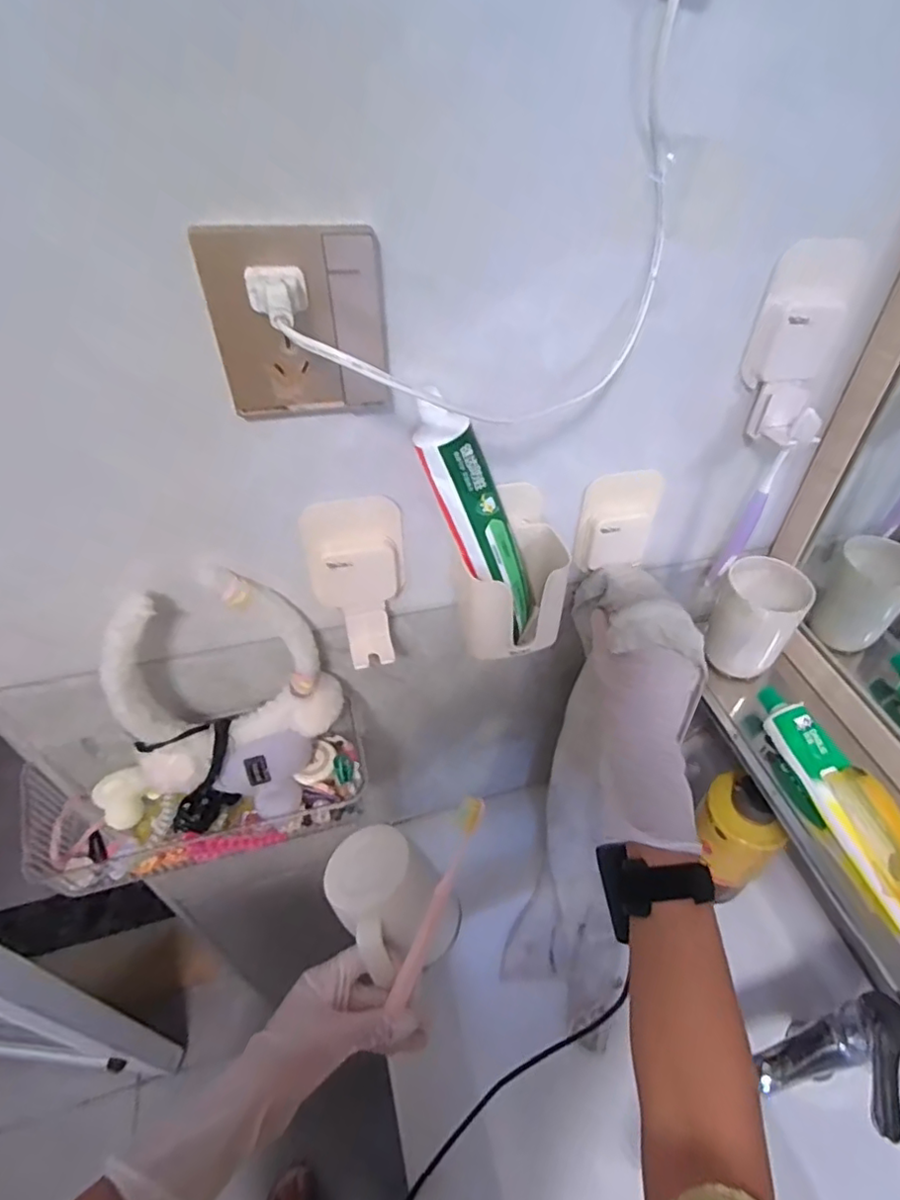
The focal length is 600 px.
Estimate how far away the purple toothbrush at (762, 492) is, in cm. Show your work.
Opposite edges: (816, 412), (704, 586)
Actual span across the view ≈ 16.8 cm
Span in pixels = sqrt((816 - 704)^2 + (586 - 412)^2) = 207 px
Depth = focal length * actual span / span in pixels = 600 * 16.8 / 207 = 48.7 cm
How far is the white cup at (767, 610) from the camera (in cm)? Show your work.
Opposite edges: (788, 563), (716, 672)
Actual span across the view ≈ 12.2 cm
Span in pixels = sqrt((788 - 716)^2 + (672 - 563)^2) = 131 px
Depth = focal length * actual span / span in pixels = 600 * 12.2 / 131 = 55.9 cm
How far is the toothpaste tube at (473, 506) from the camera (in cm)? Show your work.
Opposite edges: (421, 400), (520, 636)
Actual span across the view ≈ 17.5 cm
Span in pixels = sqrt((520 - 421)^2 + (636 - 400)^2) = 256 px
Depth = focal length * actual span / span in pixels = 600 * 17.5 / 256 = 41.0 cm
